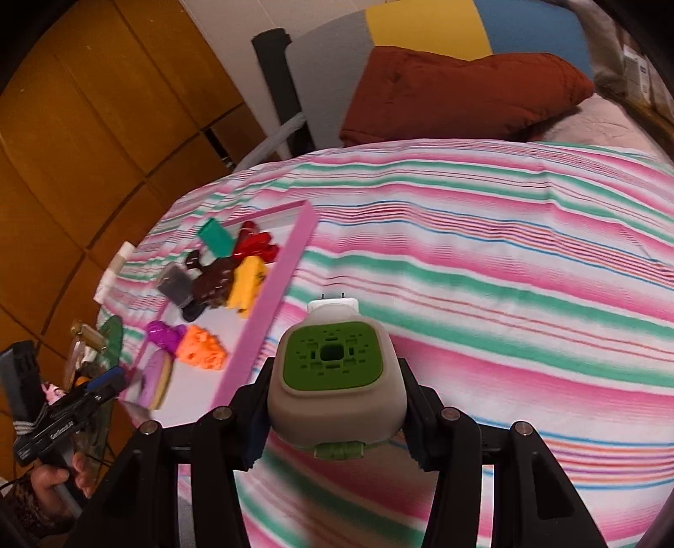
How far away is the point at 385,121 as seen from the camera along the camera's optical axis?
42.0 centimetres

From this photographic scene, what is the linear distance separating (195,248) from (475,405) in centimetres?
46.8

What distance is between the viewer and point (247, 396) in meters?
0.087

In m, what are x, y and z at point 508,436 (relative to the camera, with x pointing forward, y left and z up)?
(0.063, -0.058, -0.047)

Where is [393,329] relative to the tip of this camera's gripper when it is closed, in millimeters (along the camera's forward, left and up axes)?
(58, -42, 11)

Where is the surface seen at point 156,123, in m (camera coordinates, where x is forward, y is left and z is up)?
(0.748, 0.792, 0.757)

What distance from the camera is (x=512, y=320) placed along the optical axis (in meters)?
0.154

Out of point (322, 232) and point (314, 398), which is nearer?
point (314, 398)

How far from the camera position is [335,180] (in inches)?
13.83

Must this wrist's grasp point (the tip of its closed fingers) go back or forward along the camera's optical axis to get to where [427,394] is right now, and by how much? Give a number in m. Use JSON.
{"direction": "back", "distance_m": 0.042}

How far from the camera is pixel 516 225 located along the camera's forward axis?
0.193 metres

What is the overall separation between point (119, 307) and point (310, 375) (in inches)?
26.90

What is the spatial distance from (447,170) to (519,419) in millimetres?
282

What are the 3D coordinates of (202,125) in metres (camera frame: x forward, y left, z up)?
(0.954, 0.658, 0.835)

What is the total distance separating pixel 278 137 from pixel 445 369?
934 mm

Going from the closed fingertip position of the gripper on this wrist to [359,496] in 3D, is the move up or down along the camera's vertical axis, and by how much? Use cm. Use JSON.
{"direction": "down", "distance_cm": 8.8}

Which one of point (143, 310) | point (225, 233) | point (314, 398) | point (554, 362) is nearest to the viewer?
point (314, 398)

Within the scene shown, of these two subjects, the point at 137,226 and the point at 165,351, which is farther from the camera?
the point at 137,226

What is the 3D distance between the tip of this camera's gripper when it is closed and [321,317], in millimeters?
31

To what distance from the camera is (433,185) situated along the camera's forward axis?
266 mm

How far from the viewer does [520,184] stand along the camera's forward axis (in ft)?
0.726

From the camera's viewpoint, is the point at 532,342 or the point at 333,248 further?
the point at 333,248

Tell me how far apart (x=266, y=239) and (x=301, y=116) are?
91.2 centimetres

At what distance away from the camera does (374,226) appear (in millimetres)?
258

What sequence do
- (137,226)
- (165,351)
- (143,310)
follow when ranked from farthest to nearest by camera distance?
(137,226), (143,310), (165,351)

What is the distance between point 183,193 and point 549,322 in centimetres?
127.5

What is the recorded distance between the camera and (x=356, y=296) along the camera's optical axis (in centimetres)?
21.6
